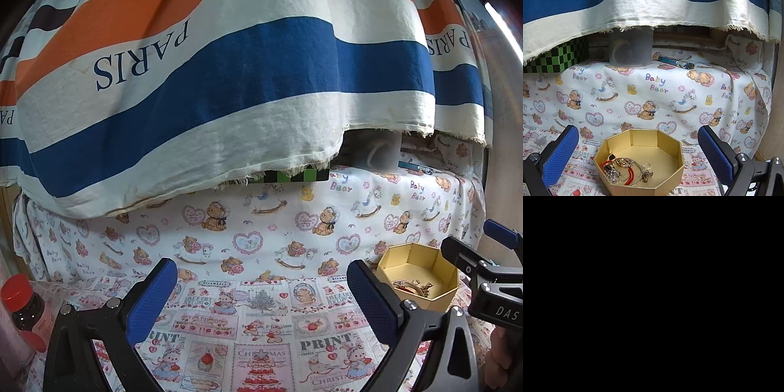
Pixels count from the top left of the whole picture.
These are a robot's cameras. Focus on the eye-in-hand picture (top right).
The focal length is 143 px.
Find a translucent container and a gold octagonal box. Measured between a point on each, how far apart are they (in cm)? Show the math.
Translucent container: at (630, 48), depth ≈ 22.5 cm
Gold octagonal box: at (669, 172), depth ≈ 18.0 cm
Offset across the image ≈ 19.6 cm
Depth offset = 22.5 - 18.0 = 4.5 cm
Straight-line distance = √(offset across the image² + depth offset²) = √(19.6² + 4.5²) = 20.1 cm
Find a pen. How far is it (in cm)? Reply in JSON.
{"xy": [676, 62], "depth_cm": 24.2}
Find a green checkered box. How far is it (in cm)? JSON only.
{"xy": [557, 60], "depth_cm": 19.4}
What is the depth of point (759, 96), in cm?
20.8
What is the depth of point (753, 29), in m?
0.135
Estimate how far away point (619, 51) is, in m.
0.228
